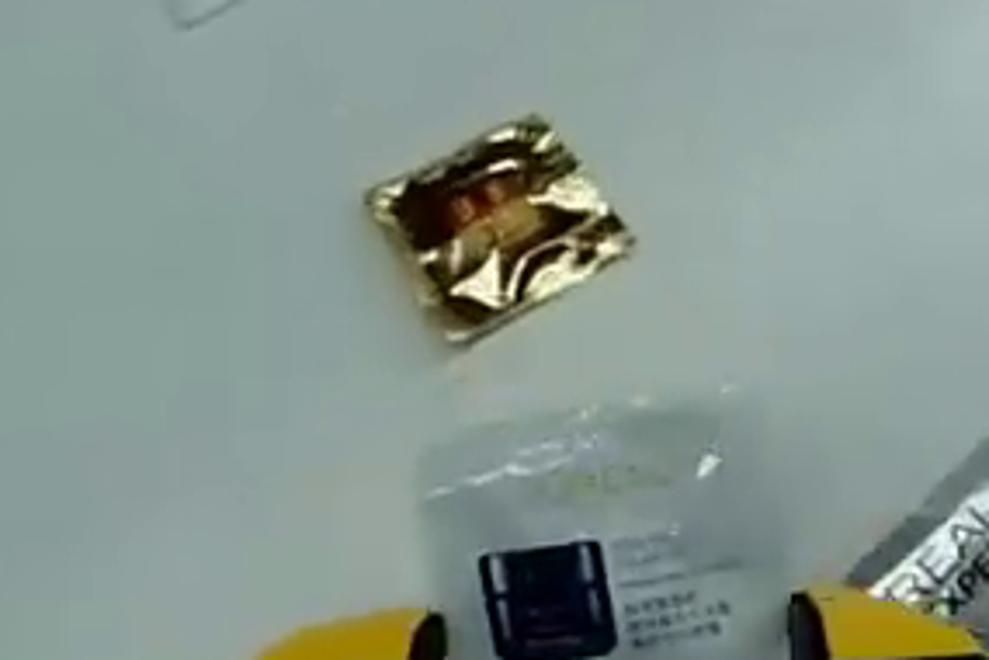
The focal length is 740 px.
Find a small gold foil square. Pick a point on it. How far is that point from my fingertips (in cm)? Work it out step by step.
Where the fingertips would meet: pixel (571, 551), depth ≈ 12.4 cm
Small gold foil square: pixel (504, 224), depth ≈ 21.8 cm
Ahead = object depth − fingertip depth = 21.8 − 12.4 = 9.4 cm
Right of the fingertips ≈ -2.2 cm
Down from the fingertips ≈ -6.3 cm
Straight-line distance = √(ahead² + right² + down²) = √(9.4² + (-2.2)² + (-6.3)²) = 11.5 cm
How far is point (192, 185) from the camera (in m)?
0.23
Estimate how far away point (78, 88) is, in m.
0.26
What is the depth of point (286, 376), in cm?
19.5
